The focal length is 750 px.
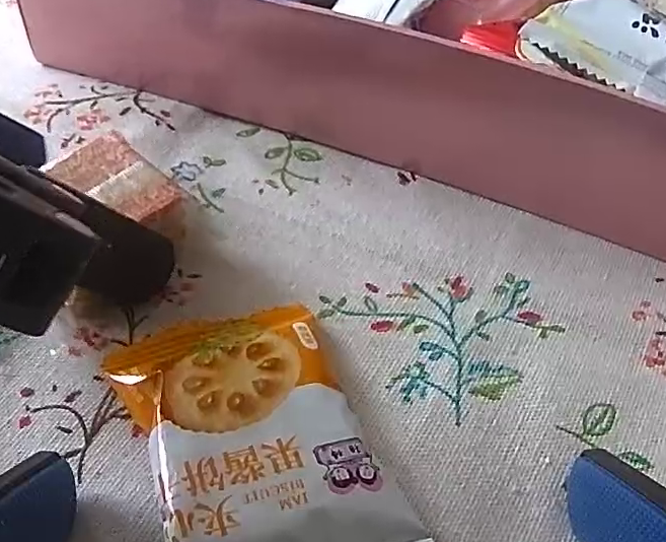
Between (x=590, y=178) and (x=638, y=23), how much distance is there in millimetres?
52

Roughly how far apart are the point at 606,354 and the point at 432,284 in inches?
1.81

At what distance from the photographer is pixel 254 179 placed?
212 mm

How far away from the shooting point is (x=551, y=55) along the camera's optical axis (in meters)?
0.191

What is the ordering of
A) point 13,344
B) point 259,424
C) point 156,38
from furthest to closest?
1. point 156,38
2. point 13,344
3. point 259,424

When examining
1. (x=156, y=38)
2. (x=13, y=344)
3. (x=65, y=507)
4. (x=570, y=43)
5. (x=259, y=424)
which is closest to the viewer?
(x=65, y=507)

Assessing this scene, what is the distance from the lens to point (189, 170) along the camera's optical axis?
0.701 ft

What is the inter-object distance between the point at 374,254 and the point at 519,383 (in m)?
0.051

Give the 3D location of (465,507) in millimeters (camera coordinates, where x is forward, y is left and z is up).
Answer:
(145, -27, -47)

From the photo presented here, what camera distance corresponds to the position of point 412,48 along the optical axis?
0.608 feet

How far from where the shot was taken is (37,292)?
10.6 cm

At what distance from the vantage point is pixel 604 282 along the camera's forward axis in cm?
18.6

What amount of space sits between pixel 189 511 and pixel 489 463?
2.45 inches

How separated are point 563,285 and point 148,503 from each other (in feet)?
0.368

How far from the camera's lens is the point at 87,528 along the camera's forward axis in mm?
140

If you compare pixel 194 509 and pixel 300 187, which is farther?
pixel 300 187

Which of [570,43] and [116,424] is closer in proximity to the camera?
[116,424]

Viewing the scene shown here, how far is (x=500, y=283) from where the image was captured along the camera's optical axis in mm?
186

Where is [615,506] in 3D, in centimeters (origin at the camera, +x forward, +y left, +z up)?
(10.9, -4.4, -3.7)

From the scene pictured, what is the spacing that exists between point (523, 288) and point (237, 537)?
0.095m

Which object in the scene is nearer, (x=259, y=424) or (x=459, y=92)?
(x=259, y=424)

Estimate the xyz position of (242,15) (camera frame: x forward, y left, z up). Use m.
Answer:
(0.202, 0.025, 0.071)

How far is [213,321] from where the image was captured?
177 millimetres
